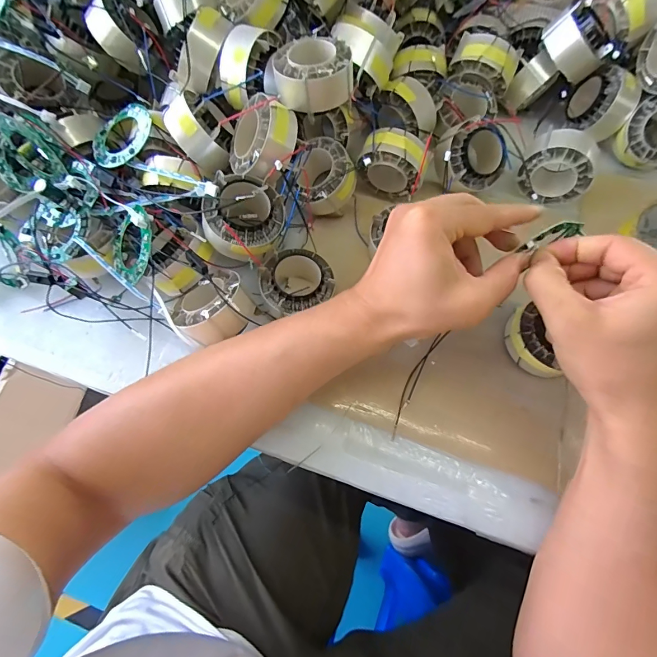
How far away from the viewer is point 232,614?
39.4cm

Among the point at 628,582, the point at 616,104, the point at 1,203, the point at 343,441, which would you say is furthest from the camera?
the point at 616,104

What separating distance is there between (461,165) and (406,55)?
0.445 feet

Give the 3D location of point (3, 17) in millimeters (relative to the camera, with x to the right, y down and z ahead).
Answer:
(-295, -282, 349)

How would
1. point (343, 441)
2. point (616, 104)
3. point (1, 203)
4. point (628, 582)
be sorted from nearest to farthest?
1. point (628, 582)
2. point (343, 441)
3. point (1, 203)
4. point (616, 104)

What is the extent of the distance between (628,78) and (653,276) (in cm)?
29.8

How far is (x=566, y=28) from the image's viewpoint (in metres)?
0.376

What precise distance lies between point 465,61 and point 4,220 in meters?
0.466

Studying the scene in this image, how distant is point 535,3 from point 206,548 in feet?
2.334

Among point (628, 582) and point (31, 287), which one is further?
point (31, 287)

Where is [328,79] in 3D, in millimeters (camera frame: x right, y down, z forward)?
(0, -200, 310)

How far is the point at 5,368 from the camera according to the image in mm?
893

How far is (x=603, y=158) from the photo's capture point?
42.6 cm

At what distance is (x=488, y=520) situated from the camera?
299 millimetres

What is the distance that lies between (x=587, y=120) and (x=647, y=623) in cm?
43.9

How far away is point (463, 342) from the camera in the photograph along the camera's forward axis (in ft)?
1.140

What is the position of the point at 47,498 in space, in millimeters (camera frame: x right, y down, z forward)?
(-172, 104, 236)

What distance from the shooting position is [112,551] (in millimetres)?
664

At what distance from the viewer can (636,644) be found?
22.4 cm

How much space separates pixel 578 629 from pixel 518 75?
0.489 m

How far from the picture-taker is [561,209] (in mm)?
404

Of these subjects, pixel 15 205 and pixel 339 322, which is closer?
pixel 339 322
